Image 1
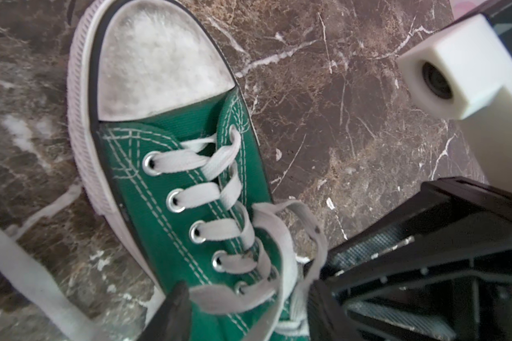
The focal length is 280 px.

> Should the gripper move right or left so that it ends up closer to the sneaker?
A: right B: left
B
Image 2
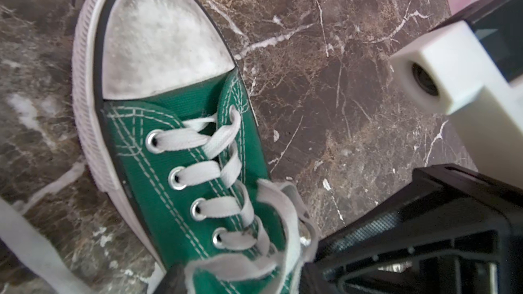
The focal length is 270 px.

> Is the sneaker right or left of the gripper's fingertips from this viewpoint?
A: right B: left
B
